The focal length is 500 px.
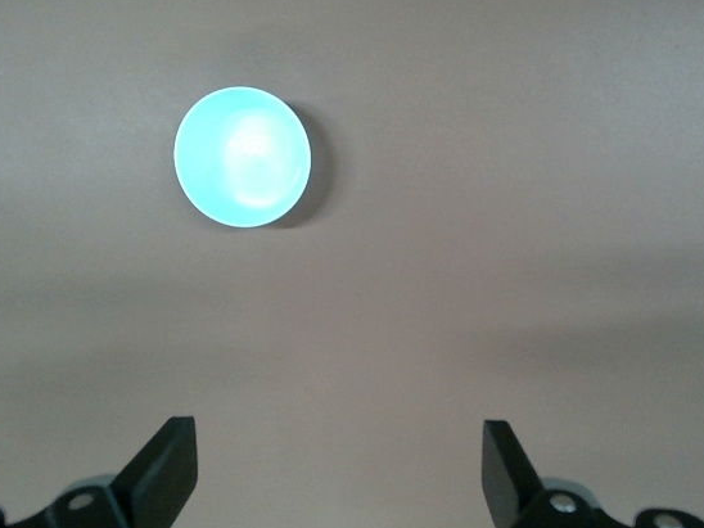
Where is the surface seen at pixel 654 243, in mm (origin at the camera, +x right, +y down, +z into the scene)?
(282, -19, 447)

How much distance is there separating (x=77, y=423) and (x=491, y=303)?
45.4 cm

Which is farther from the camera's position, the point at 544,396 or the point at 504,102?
the point at 544,396

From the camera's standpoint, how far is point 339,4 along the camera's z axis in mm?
442

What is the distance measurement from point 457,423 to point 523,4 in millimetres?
400

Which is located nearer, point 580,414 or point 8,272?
point 580,414

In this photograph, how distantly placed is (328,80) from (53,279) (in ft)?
1.13

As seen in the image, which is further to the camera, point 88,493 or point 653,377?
point 653,377

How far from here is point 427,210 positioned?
46.6cm

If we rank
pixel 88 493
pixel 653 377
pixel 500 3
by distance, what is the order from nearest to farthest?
pixel 88 493
pixel 500 3
pixel 653 377

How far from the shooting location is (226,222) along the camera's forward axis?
1.493ft

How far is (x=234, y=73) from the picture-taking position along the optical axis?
1.521 ft

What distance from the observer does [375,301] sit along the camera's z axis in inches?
19.19

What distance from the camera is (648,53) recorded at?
419 millimetres

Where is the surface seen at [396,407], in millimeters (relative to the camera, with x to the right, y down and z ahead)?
(45, 146, 505)

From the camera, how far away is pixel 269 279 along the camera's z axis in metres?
0.50

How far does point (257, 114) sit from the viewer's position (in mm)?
457

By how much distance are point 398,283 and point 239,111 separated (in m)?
0.22

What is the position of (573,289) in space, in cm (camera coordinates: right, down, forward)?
(21.1, 2.5, 46.3)

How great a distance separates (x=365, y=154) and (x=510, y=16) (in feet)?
0.58

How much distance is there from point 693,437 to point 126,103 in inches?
25.27

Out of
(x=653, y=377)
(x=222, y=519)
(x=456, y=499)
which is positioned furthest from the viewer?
(x=222, y=519)

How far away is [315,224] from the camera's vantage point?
0.48 m
